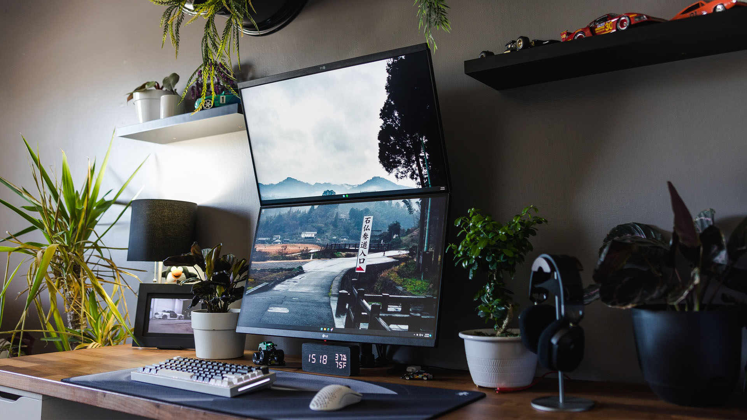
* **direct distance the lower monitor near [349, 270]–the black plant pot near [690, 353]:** 0.79 metres
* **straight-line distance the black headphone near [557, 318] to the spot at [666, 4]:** 0.73 metres
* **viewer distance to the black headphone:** 1.33 metres
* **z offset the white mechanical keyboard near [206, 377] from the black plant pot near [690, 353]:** 0.20 metres
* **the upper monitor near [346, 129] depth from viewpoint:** 1.82 metres
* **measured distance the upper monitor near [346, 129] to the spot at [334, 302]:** 0.43 metres
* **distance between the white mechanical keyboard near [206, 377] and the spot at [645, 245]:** 0.89 metres
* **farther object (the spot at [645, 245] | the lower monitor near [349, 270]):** the lower monitor near [349, 270]
